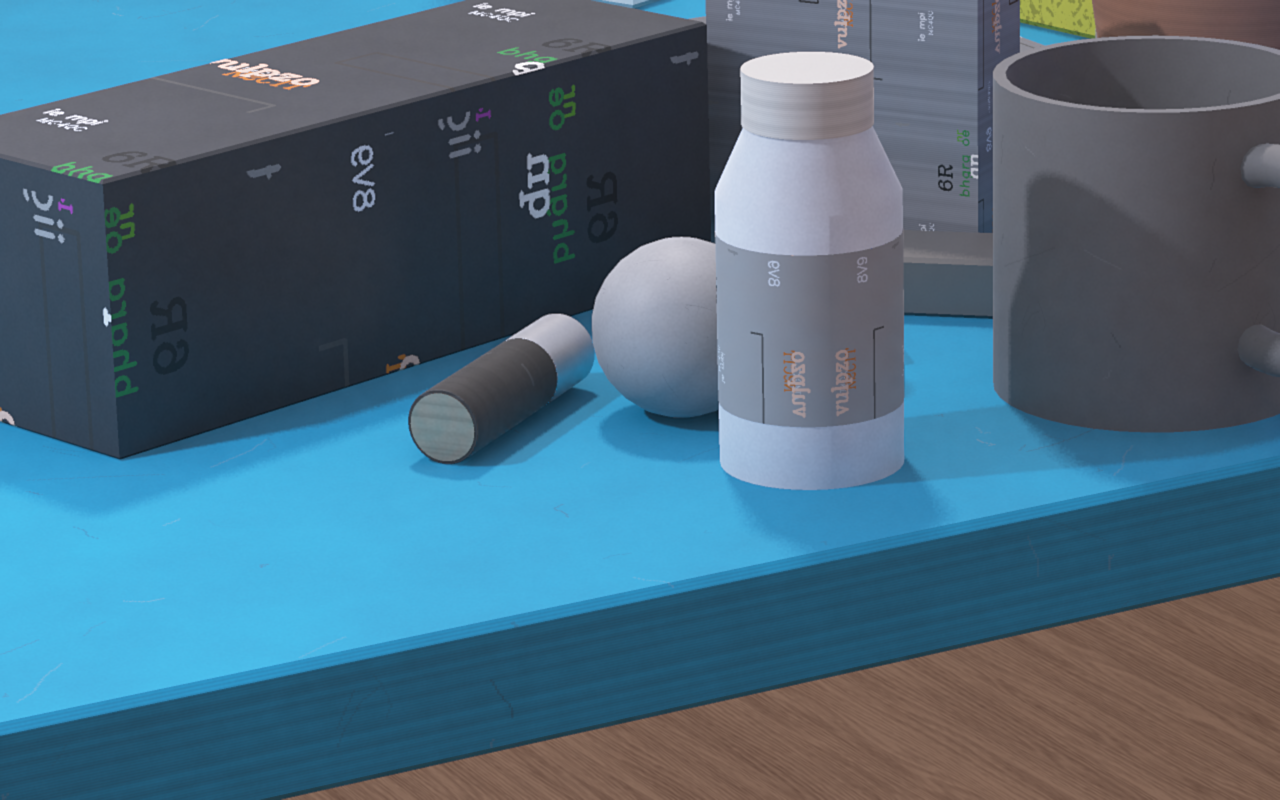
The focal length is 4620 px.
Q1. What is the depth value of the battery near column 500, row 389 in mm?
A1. 1082 millimeters

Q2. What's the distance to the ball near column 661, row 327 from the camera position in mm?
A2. 1081 millimeters

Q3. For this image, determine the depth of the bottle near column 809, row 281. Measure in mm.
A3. 1037 millimeters

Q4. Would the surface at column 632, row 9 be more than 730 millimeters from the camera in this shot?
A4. yes

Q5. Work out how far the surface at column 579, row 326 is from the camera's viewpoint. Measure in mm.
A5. 1123 millimeters

